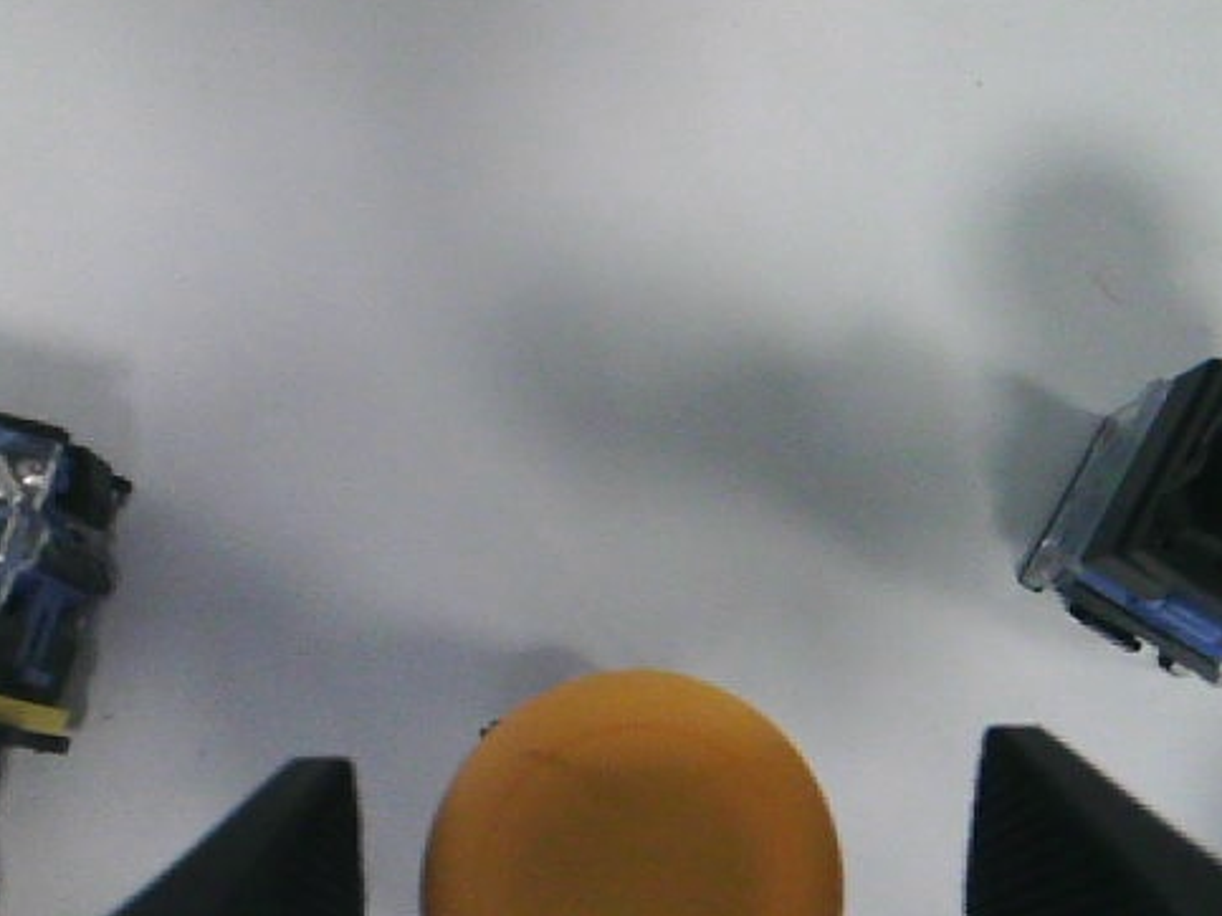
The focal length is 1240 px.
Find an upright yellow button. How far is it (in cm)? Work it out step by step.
Location: (631, 889)
Opposite edges: (423, 893), (843, 893)
Apparent size = 843 - 423 = 420 px
True size ≈ 4.0 cm
Depth = focal length · true size / apparent size = 1240 · 4.0 / 420 = 11.8 cm
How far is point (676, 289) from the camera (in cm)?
20.9
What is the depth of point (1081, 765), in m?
0.106
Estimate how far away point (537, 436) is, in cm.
20.3
